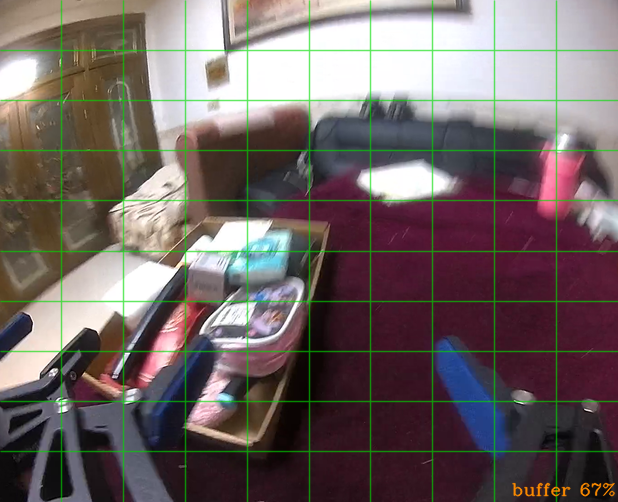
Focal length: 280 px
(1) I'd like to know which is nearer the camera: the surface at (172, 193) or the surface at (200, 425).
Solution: the surface at (200, 425)
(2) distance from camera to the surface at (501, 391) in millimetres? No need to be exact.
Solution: 61 millimetres
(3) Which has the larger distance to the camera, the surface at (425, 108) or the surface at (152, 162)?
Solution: the surface at (152, 162)
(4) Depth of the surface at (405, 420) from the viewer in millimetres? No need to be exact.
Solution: 174 millimetres
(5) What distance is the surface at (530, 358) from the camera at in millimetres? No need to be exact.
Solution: 189 millimetres
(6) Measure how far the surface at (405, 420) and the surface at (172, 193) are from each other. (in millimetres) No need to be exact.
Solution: 2445 millimetres
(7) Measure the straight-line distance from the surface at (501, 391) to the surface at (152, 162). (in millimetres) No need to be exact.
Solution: 3584 millimetres
